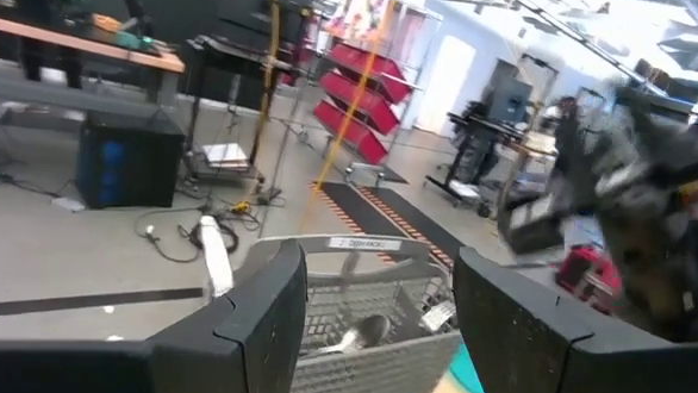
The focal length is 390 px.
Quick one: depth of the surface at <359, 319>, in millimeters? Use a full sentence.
Measured from the camera, the surface at <359, 319> is 446 mm away.
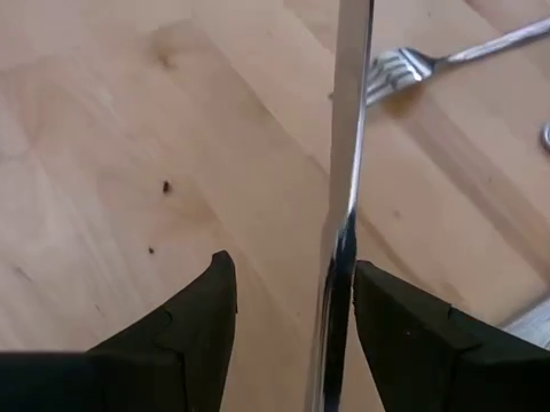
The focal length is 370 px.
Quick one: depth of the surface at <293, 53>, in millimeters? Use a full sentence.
Measured from the camera, the surface at <293, 53> is 183 mm away.
